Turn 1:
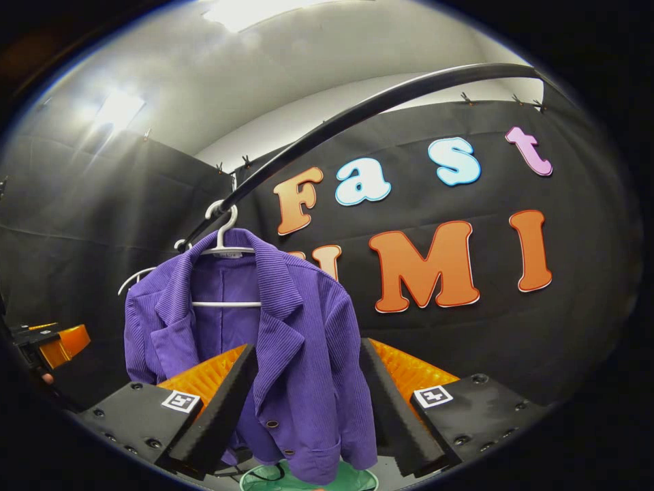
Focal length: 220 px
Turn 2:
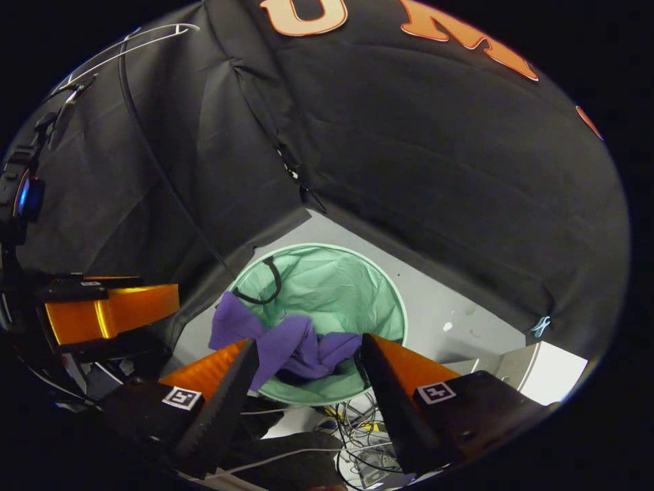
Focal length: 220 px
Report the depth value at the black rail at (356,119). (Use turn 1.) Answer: 15.9 centimetres.
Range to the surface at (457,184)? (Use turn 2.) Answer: 57.9 centimetres.
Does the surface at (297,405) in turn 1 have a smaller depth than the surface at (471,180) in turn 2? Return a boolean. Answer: True
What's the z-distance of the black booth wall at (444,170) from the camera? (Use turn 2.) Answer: 57.3 centimetres.
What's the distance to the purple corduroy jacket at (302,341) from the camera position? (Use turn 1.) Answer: 30.1 centimetres.
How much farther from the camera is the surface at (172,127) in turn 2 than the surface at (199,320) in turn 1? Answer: 19.8 centimetres.
